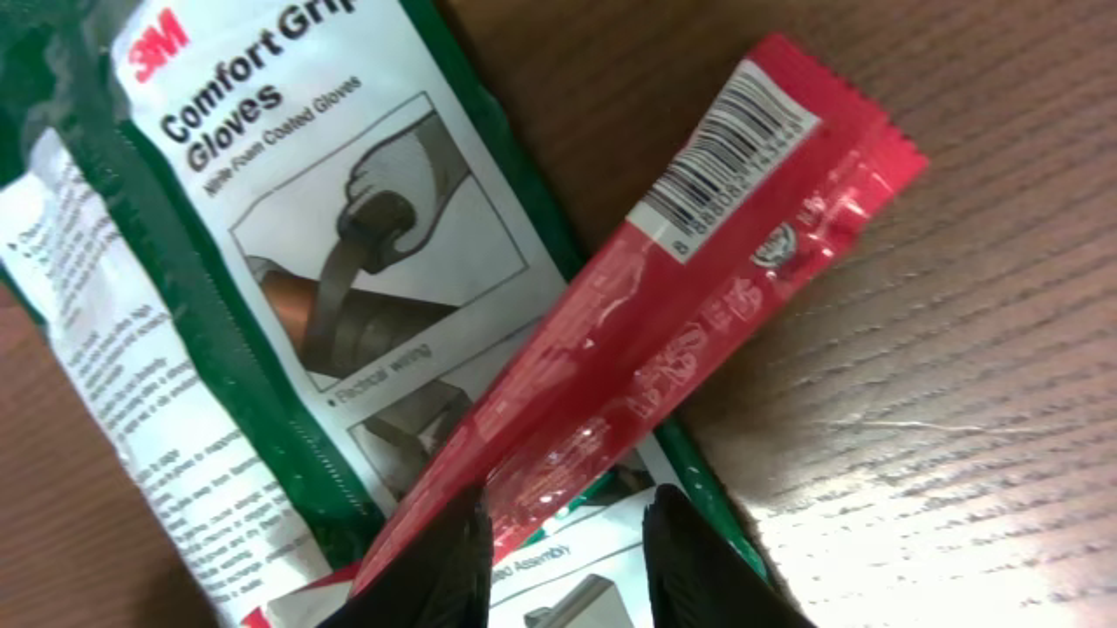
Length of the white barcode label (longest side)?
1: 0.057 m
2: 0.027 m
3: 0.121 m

2

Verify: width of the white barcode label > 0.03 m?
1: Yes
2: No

2

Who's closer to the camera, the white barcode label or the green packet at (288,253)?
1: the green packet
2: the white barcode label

2

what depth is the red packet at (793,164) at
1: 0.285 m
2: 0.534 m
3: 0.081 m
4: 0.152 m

3

